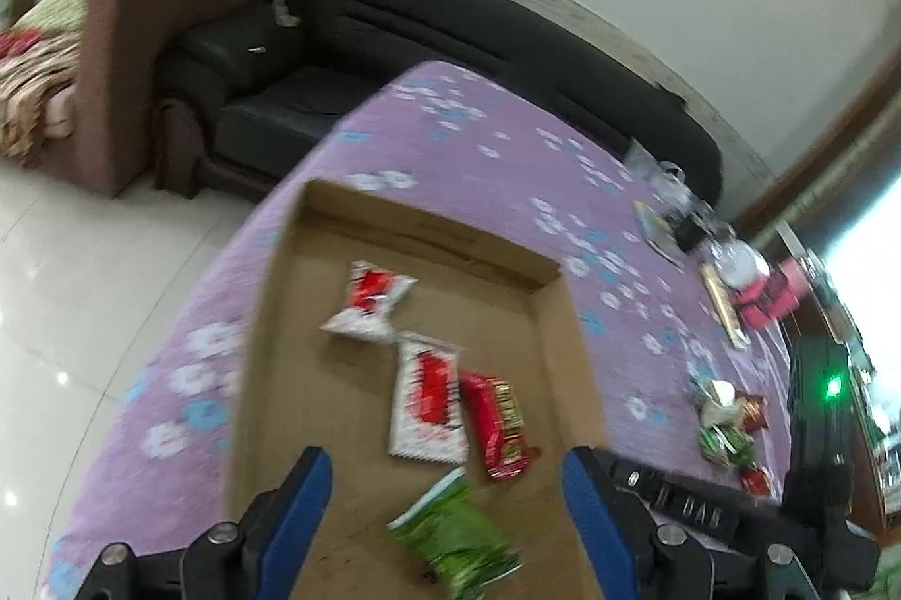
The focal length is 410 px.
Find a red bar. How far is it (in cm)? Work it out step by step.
Location: (499, 428)
Edges: (482, 375), (513, 478)
Apparent size = √((513 - 482)² + (478 - 375)²) = 108 px
Real size ≈ 6.3 cm
Depth = focal length × real size / apparent size = 410 × 6.3 / 108 = 23.9 cm
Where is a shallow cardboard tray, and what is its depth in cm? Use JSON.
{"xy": [572, 346], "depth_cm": 27.4}
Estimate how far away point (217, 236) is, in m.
1.038
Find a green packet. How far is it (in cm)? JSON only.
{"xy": [457, 537], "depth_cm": 17.4}
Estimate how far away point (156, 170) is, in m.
0.966
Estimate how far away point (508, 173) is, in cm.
41.7
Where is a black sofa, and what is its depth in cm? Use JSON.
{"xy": [345, 56], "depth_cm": 107.4}
